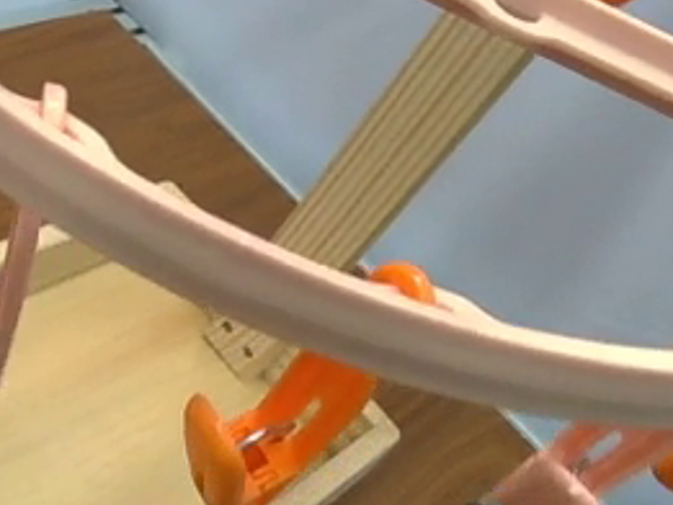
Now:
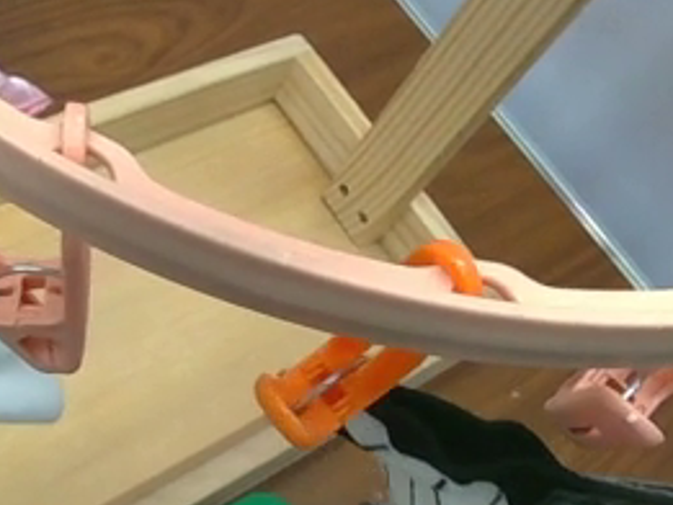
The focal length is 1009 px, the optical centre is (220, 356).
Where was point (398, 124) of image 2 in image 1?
hidden
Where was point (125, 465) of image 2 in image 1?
out of view
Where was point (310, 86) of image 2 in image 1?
hidden
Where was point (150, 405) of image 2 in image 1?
out of view
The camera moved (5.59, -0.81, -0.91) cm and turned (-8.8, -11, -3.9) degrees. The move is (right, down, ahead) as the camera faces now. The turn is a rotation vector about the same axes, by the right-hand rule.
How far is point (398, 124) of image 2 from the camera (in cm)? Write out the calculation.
Match in image 1: hidden, so can't triangulate
Depth ~ 58.4 cm
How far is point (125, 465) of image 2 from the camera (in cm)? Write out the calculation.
Match in image 1: out of view, so can't triangulate
Depth ~ 55.2 cm
